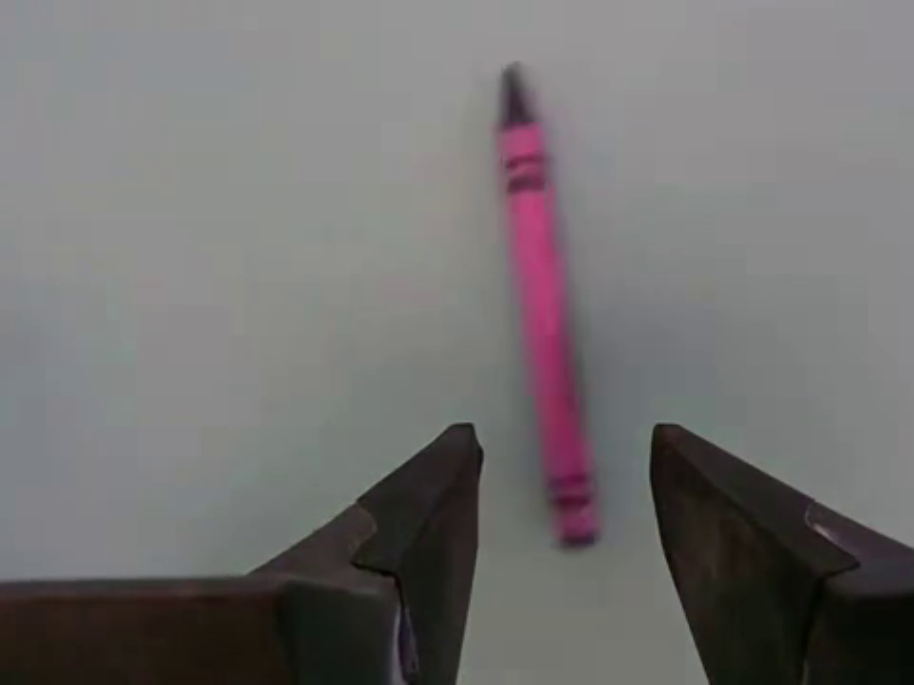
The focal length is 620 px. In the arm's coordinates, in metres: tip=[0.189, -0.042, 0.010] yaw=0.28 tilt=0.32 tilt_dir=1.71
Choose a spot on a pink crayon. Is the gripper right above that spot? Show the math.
Pink crayon: pixel (541, 307)
Going straight down, the gripper lands at: (565, 455)
Error right in the image ≈ -0.005 m
Error up in the image ≈ 0.026 m
Image right, in the arm's axes = (cos(yaw), sin(yaw)) = (cos(0.28), sin(0.28)) = (0.961, 0.276)
Image up, in the arm's axes = (-sin(yaw), cos(yaw)) = (-0.276, 0.961)
Move = error right × image right + error up × image up = -0.005 × (0.961, 0.276) + 0.026 × (-0.276, 0.961) = (-0.012, 0.024) m
Target = tip + move = (0.189, -0.042) + (-0.012, 0.024) = (0.177, -0.018) m
Length of the move = √((-0.012)² + 0.024²) = 0.027 m
Lined up (within 0.02 m)? 0.027 ≥ 0.02, so no
